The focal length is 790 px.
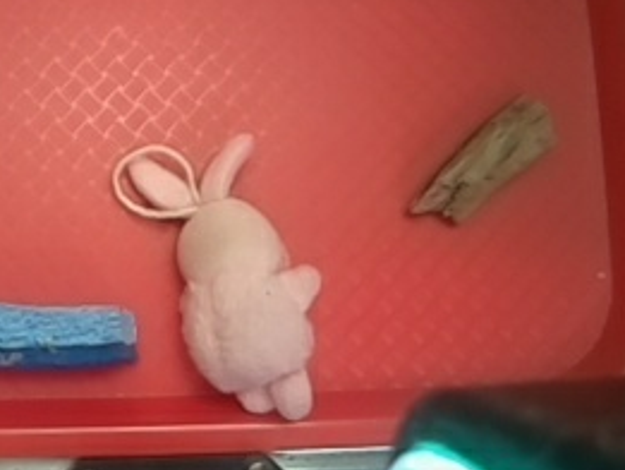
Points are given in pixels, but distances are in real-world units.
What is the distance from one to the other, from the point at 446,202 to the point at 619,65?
9.0 cm

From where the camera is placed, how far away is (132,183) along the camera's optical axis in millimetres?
297

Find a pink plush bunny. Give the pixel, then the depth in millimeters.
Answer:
(243, 303), 282 millimeters

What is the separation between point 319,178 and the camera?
0.318m

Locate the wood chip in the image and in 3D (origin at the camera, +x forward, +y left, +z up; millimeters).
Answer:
[487,161], at (329, -67, 28)

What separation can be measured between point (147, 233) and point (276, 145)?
2.42 inches

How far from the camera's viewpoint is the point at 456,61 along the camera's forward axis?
337mm

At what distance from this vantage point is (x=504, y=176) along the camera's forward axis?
0.332m

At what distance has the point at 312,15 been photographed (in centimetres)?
32.4

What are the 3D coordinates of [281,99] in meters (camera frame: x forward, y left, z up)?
(0.317, 0.011, 0.053)

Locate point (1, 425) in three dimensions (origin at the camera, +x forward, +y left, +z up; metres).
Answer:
(0.265, 0.107, -0.068)

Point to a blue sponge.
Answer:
(32, 334)

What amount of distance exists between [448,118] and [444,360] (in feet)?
0.312

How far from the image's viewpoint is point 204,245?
28.7 cm

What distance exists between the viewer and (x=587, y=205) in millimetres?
347

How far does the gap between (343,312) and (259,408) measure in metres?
0.052

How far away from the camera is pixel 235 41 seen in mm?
315
